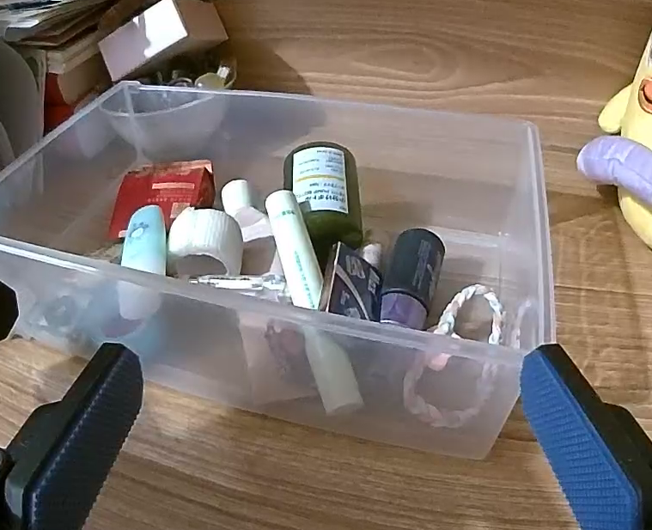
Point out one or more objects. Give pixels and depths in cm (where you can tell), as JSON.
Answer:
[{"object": "clear plastic bin", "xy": [526, 234]}, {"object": "dark green bottle", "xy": [326, 182], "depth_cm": 26.5}, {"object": "purple nail polish", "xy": [414, 273], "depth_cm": 24.6}]

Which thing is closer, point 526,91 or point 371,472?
point 371,472

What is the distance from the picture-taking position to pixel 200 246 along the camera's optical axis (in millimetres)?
247

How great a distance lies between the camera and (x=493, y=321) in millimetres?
225

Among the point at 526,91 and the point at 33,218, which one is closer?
the point at 33,218

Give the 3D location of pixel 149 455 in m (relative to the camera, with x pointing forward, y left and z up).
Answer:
(0.205, 0.074, -0.082)

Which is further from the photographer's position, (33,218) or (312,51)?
(312,51)

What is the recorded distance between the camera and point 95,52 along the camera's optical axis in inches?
13.73

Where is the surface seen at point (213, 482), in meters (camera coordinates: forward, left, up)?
(0.197, 0.045, -0.088)

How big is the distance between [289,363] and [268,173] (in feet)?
0.550

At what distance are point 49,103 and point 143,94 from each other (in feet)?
0.331

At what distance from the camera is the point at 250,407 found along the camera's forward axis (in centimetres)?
22.0

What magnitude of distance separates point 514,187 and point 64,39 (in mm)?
312

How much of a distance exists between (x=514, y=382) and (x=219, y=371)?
0.366 ft

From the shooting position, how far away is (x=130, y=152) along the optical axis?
1.089 ft

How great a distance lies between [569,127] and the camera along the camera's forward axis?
0.366 meters

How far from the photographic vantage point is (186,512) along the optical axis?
0.187 metres

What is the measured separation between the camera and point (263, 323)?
17.1 cm
